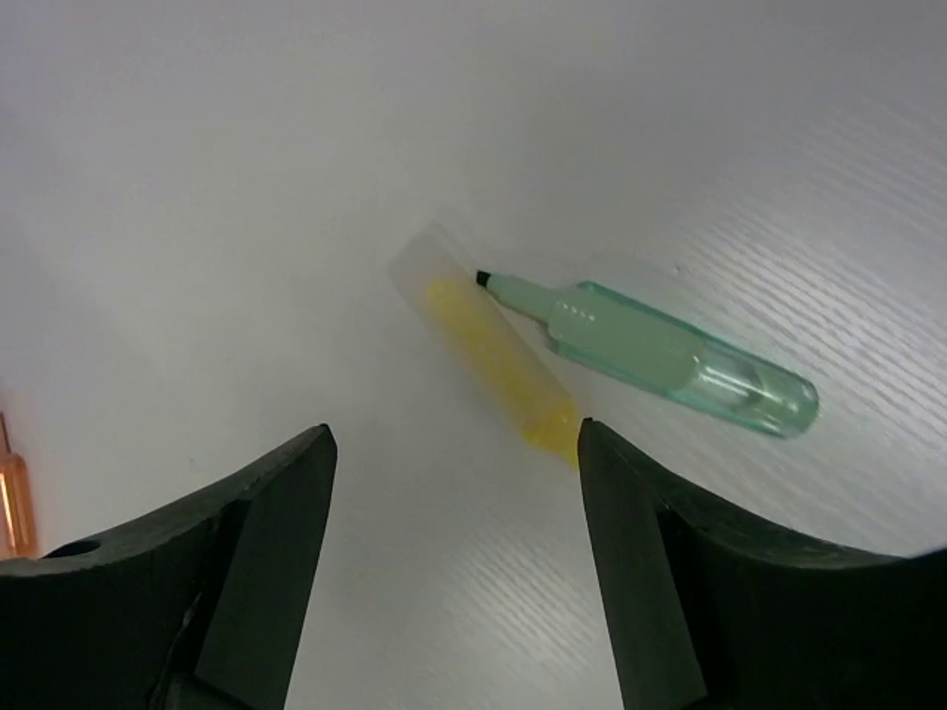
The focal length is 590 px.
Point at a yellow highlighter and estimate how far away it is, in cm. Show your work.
Location: (432, 280)
Endpoints: (469, 372), (518, 334)
Size in pixels = √((518 - 469)² + (372 - 334)²) = 62 px
Physical size ≈ 2.3 cm
Distance = focal length · physical size / size in pixels = 590 · 2.3 / 62 = 21.9 cm
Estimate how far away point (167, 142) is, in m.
0.249
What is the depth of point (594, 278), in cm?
20.1
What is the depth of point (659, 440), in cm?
19.7
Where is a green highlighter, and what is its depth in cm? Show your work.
Location: (607, 332)
Endpoints: (477, 276), (814, 418)
Size in pixels = √((814 - 477)² + (418 - 276)²) = 366 px
Physical size ≈ 11.8 cm
Distance = focal length · physical size / size in pixels = 590 · 11.8 / 366 = 19.0 cm
